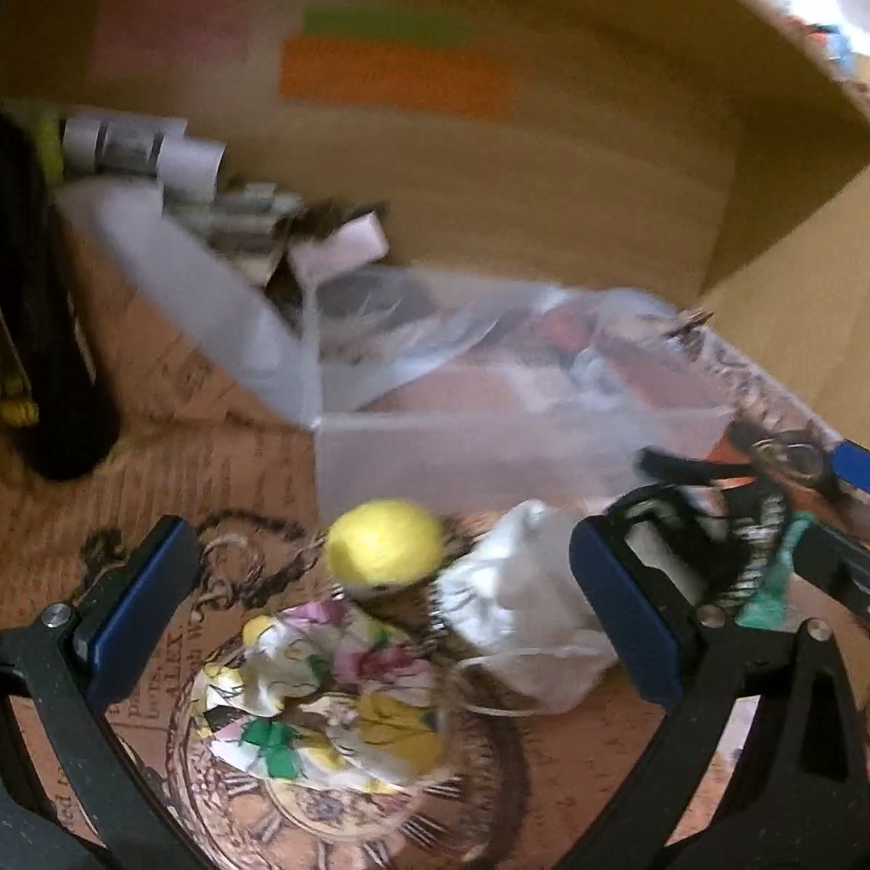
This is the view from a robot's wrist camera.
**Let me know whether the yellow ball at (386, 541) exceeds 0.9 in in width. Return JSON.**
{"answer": true}

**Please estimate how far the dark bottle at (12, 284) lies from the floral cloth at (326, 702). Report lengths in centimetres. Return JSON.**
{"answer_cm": 23.7}

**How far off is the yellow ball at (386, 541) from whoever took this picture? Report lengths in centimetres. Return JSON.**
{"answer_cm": 16.3}

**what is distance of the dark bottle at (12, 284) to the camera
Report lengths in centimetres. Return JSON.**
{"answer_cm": 16.1}

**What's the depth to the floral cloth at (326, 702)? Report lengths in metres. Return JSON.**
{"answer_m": 0.141}

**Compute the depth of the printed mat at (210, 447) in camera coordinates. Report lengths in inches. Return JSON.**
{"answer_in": 9.9}

